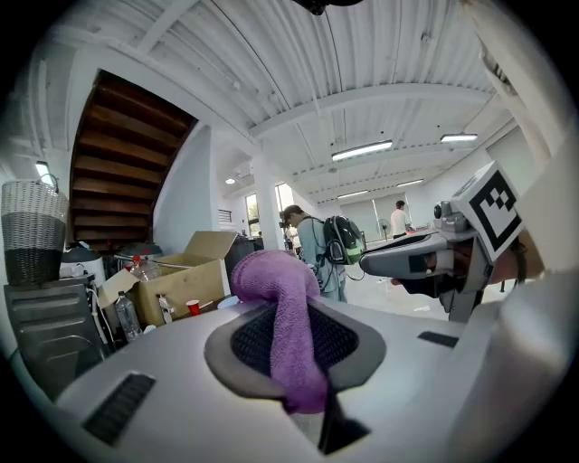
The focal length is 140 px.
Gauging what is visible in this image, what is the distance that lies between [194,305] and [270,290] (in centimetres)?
80.6

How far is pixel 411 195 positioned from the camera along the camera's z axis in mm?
4194

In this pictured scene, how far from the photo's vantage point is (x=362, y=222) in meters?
5.308

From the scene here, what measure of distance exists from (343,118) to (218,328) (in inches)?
103.77

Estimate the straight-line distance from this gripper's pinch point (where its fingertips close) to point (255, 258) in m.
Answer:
0.049

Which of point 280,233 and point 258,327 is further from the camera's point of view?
point 280,233

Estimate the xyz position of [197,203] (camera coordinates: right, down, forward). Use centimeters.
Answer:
(-97.9, -31.7, 127.1)

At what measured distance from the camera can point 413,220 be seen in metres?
4.191

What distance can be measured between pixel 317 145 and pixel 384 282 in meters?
3.066

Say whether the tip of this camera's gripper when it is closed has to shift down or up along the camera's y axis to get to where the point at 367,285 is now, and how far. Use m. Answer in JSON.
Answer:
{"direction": "down", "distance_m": 1.031}

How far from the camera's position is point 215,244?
41.71 inches

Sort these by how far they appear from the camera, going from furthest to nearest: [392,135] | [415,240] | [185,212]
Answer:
1. [392,135]
2. [185,212]
3. [415,240]

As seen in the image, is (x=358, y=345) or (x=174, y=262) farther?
(x=174, y=262)

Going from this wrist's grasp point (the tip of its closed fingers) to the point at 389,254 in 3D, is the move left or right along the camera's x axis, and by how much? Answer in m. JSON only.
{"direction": "right", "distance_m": 0.095}

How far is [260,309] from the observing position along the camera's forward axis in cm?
8.2

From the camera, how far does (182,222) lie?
1.395 meters

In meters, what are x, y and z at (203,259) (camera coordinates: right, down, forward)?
(-0.720, 0.217, 1.011)

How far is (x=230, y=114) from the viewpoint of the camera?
125.2 cm

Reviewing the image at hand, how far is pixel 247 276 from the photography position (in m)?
0.103

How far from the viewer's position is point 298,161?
9.410ft

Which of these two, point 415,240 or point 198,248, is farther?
point 198,248

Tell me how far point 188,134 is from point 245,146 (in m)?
0.790

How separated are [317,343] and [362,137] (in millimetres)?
3153

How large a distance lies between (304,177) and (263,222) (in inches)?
82.32

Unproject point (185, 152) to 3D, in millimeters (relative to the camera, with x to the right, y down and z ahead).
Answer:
(-1420, -1099, 1437)

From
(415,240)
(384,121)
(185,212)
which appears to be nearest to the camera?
(415,240)

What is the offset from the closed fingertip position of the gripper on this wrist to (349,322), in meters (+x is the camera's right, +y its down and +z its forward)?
(0.025, -0.004, -0.046)
